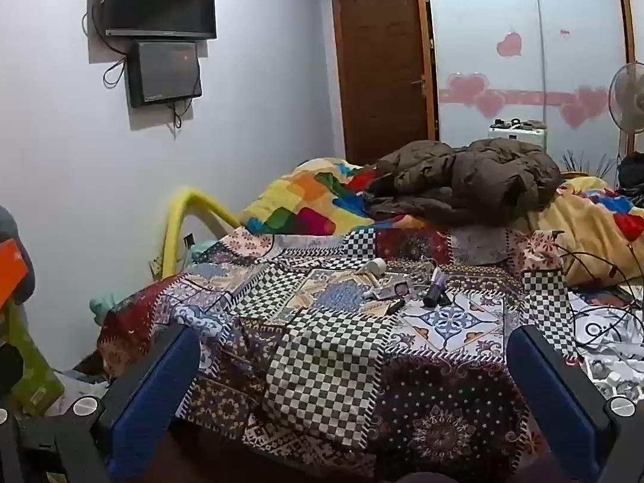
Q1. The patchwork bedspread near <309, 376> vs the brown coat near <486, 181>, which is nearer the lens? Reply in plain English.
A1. Comparing the patchwork bedspread near <309, 376> with the brown coat near <486, 181>, the nearer to the camera is the patchwork bedspread.

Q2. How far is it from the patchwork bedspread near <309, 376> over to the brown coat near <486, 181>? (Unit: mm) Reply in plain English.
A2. The straight-line distance between the patchwork bedspread near <309, 376> and the brown coat near <486, 181> is 578 millimeters.

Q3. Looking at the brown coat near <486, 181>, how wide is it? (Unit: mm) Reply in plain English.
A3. Measured across, the brown coat near <486, 181> comes to 204 millimeters.

